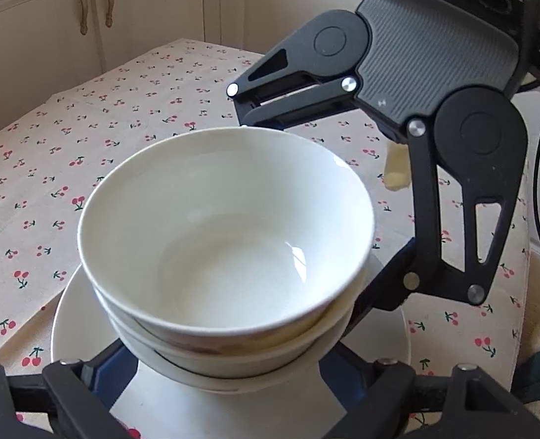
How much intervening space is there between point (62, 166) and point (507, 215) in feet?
1.186

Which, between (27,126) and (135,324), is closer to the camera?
(135,324)

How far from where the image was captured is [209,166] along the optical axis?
163 mm

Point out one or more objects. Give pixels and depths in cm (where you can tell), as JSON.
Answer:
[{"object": "cherry-print cloth", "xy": [35, 180], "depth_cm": 30.6}, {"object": "white plate", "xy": [70, 318]}]

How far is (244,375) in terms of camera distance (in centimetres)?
10.8

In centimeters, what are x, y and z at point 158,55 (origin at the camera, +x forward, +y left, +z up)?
(54.2, 17.3, 27.2)

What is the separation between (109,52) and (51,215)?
0.629 metres

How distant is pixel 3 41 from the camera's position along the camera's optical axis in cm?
49.0

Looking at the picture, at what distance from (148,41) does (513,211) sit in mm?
926

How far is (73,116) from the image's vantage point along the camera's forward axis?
39.6 centimetres

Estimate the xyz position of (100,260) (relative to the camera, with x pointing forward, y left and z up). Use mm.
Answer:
(117, 58, -13)

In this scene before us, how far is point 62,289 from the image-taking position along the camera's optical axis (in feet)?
0.725

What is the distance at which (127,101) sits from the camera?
0.421 metres

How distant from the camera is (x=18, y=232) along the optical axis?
25.7cm

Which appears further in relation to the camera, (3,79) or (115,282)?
(3,79)

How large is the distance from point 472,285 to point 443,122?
0.065m

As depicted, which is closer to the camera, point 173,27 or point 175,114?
point 175,114

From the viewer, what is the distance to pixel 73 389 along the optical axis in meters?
0.072
